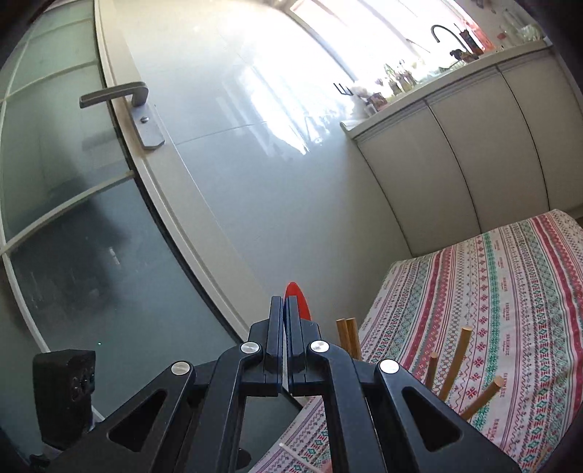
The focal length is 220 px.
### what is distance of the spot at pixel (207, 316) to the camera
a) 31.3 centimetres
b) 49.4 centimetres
a

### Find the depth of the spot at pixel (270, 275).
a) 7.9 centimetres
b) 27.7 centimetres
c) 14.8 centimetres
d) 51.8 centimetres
d

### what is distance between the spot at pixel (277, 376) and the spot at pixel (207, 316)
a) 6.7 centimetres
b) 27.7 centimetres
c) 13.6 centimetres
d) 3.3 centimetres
b

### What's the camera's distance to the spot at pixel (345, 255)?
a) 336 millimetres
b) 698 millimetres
b

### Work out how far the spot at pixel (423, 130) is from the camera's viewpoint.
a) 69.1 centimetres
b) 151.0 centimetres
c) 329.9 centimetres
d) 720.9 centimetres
a

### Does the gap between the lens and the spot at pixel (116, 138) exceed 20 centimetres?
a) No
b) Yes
b

